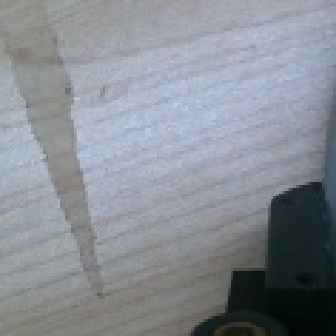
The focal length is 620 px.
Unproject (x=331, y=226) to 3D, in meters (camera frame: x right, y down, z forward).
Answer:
(0.024, 0.009, 0.087)

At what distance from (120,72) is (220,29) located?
0.065 ft

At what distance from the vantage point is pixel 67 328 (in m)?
0.12

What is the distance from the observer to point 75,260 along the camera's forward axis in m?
0.12

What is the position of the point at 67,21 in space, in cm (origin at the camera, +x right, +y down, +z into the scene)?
(-1.8, -2.7, 12.2)

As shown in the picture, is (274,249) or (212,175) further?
(212,175)

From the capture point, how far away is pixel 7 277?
0.389ft

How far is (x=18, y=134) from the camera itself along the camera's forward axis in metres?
0.12

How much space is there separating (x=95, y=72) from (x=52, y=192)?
0.076ft

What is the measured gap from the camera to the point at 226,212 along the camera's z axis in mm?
112

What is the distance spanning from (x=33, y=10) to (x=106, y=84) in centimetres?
2.0

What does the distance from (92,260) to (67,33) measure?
0.139ft

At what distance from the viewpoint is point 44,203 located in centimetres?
11.9

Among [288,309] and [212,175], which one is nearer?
[288,309]

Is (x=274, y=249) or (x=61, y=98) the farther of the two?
(x=61, y=98)

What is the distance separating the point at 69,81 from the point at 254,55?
0.03 m

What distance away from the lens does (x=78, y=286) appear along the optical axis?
0.380 feet

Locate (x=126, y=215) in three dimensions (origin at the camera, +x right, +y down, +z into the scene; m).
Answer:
(-0.007, 0.009, 0.116)

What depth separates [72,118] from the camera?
0.12 metres

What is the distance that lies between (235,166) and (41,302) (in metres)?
0.04

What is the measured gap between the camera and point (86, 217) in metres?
0.12
